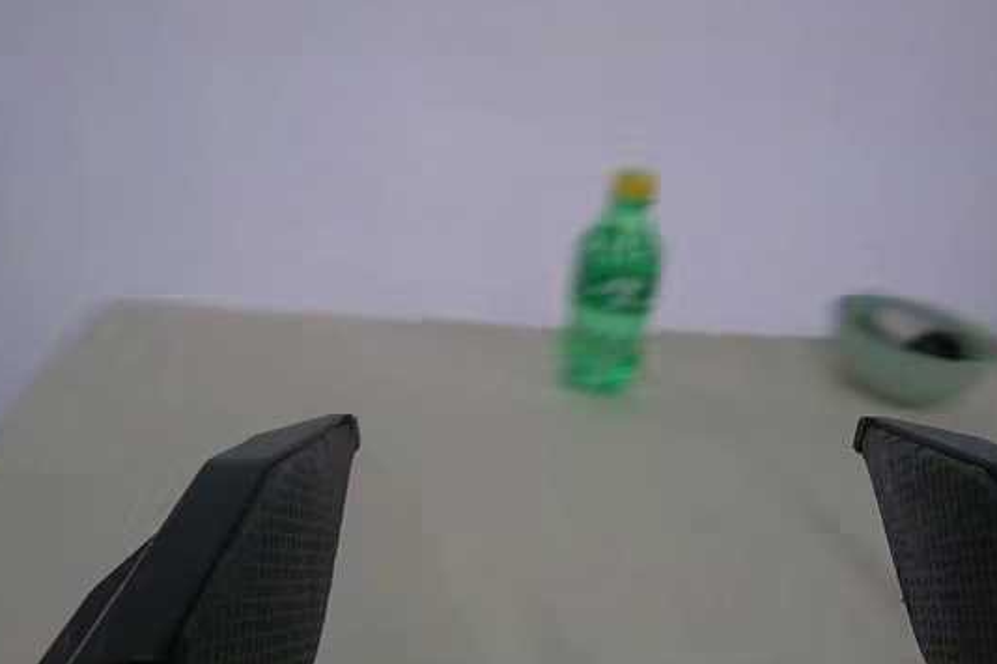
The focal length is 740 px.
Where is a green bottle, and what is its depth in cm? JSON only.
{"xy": [618, 271], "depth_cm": 50.7}
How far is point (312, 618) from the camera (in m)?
0.083
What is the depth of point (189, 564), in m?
0.063
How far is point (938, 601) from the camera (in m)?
0.085
